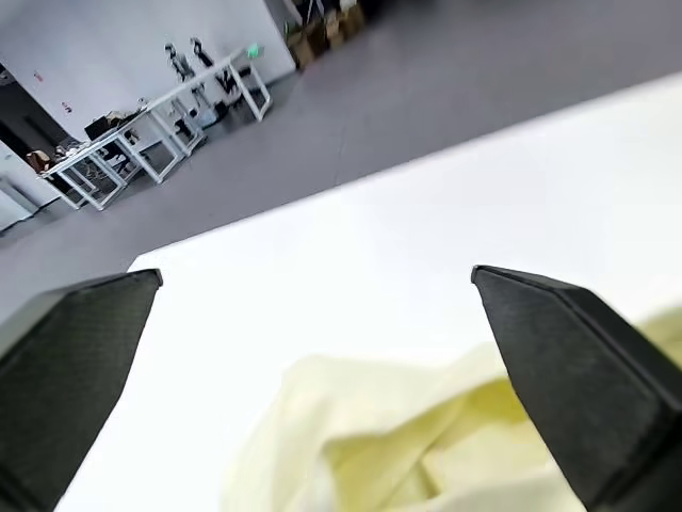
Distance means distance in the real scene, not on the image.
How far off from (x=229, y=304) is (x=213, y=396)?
12.8cm

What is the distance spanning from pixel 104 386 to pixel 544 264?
263mm

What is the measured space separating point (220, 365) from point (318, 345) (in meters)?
0.116

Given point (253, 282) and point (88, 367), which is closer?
point (88, 367)

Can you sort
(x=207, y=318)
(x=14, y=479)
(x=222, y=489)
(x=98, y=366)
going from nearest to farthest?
(x=14, y=479) → (x=98, y=366) → (x=222, y=489) → (x=207, y=318)

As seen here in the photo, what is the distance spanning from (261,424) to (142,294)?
19.7 cm

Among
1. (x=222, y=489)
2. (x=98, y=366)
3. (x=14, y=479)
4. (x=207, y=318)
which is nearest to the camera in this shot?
(x=14, y=479)

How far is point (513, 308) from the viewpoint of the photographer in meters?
0.079

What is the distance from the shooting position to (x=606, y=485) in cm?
5.1

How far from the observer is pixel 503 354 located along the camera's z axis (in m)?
0.085

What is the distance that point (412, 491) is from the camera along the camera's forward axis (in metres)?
0.174

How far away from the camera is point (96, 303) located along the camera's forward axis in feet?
0.233

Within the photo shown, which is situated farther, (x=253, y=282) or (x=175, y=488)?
(x=253, y=282)

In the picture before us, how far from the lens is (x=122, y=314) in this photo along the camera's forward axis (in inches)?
3.15

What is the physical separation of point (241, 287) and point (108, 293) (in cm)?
35.2

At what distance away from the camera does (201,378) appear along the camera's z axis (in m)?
0.328

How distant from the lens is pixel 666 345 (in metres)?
0.166

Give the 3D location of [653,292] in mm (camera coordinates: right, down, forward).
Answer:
(184, 13, 189)

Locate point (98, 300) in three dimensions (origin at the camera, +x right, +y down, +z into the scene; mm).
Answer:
(-54, 7, 71)

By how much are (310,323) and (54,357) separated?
256 mm

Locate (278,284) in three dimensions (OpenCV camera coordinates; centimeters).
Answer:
(-7.5, 1.7, 38.6)

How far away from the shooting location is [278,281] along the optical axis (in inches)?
15.42
